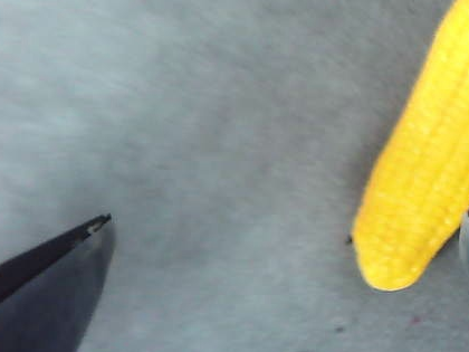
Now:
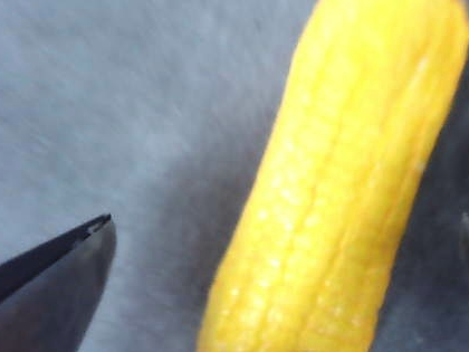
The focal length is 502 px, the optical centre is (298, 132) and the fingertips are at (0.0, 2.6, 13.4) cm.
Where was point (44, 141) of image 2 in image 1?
[268, 80]
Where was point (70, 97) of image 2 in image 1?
[285, 54]
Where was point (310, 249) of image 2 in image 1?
[438, 146]
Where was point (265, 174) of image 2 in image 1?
[414, 102]
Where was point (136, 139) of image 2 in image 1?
[325, 82]
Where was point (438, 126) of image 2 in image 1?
out of view
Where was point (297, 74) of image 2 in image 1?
[438, 44]
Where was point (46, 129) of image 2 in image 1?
[270, 73]
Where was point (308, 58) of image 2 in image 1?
[447, 34]
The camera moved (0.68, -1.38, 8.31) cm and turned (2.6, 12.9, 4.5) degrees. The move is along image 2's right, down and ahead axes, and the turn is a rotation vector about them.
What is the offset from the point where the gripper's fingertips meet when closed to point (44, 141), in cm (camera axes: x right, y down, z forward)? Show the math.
In image 1: (268, 80)
Lens distortion: small
Corrected for the turn = (268, 80) rotated by (-2.6, -12.9, -4.5) degrees = (148, 109)
Shift in x = 148 − 44 = 104 px
Pixels from centre = 148 − 298 = -150 px
Depth = (focal length × move right − pixels from centre × move ahead) / shift = (502 × 0.68 − (-150) × 8.31) / 104 = (341.36 − (-1246.5)) / 104 = 1587.86 / 104 = 15.3 cm
Right of the camera = (x − centre x) × depth / focal length = (44 − 298) × 15.3 / 502 = -7.7 cm
Down from the camera = (y − centre y) × depth / focal length = (141 − 132) × 15.3 / 502 = 0.3 cm
Offset = (right, down, depth) − fingertips = (-7.7, 0.3, 15.3) − (0.0, 2.6, 13.4) = (-7.7, -2.3, 1.9) cm
Between the fingers? no
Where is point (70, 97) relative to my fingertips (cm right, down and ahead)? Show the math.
In image 1: (285, 54)
Lens distortion: small
Corrected for the turn = (285, 54) rotated by (-2.6, -12.9, -4.5) degrees = (164, 81)
Shift in x = 164 − 70 = 94 px
Pixels from centre = 164 − 298 = -134 px
Depth = (focal length × move right − pixels from centre × move ahead) / shift = (502 × 0.68 − (-134) × 8.31) / 94 = (341.36 − (-1113.54)) / 94 = 1454.9 / 94 = 15.5 cm
Right of the camera = (x − centre x) × depth / focal length = (70 − 298) × 15.5 / 502 = -7.0 cm
Down from the camera = (y − centre y) × depth / focal length = (97 − 132) × 15.5 / 502 = -1.1 cm
Offset = (right, down, depth) − fingertips = (-7.0, -1.1, 15.5) − (0.0, 2.6, 13.4) = (-7.0, -3.7, 2.1) cm
Between the fingers? no
